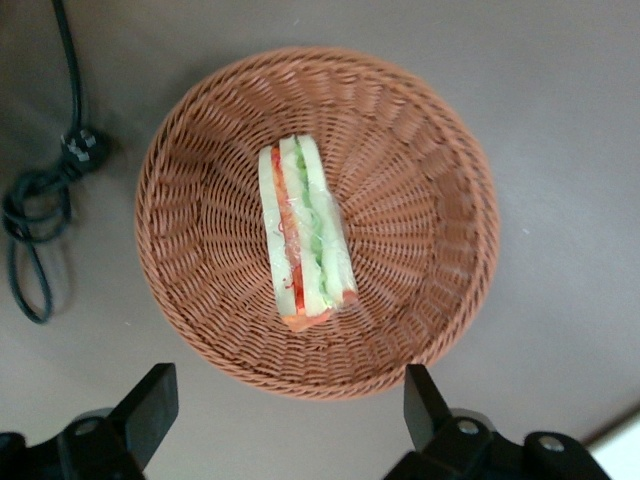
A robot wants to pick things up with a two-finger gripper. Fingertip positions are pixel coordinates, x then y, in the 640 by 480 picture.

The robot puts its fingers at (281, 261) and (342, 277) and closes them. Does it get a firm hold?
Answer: No

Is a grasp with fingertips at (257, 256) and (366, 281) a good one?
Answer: Yes

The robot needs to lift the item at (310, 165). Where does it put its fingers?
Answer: [[268, 282], [351, 251]]

